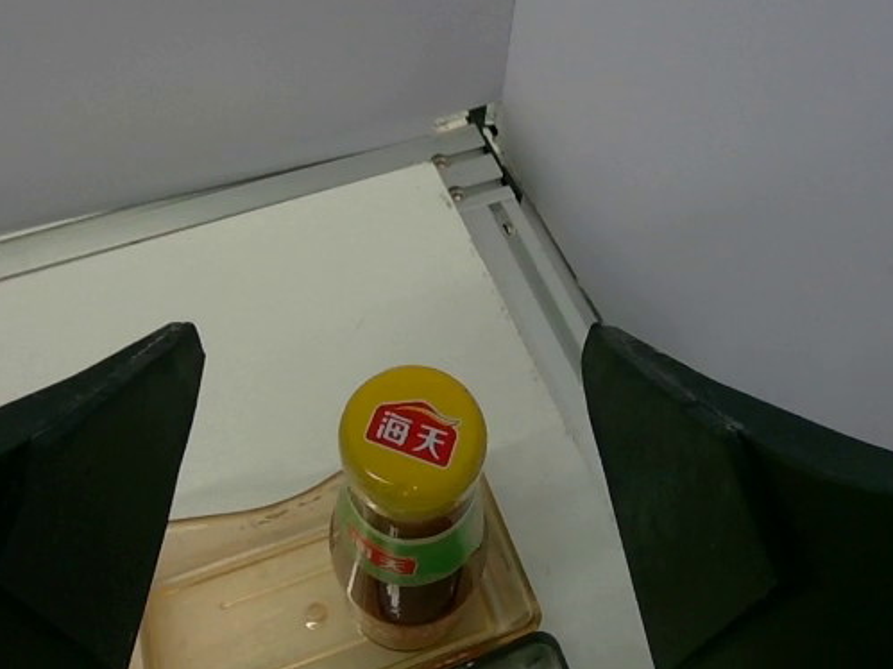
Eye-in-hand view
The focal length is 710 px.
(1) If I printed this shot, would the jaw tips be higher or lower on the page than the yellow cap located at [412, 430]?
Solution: higher
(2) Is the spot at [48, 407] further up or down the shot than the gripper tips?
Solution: down
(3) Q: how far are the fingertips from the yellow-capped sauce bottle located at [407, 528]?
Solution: 4.9 centimetres
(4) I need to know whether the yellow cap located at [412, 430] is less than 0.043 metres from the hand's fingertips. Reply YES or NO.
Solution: YES
